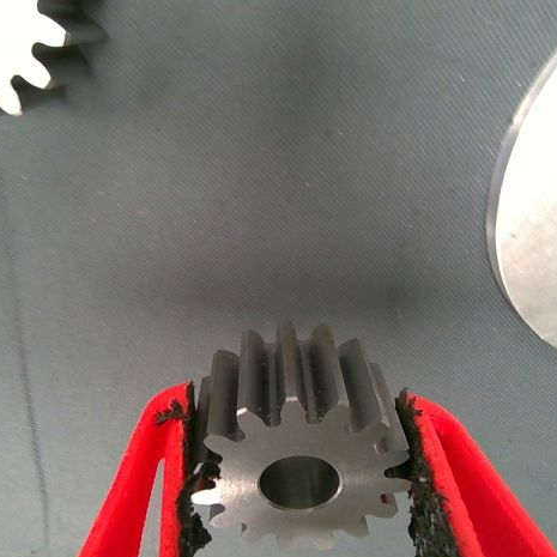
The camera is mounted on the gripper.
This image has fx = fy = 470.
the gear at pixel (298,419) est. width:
37 mm
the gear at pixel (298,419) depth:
78 mm
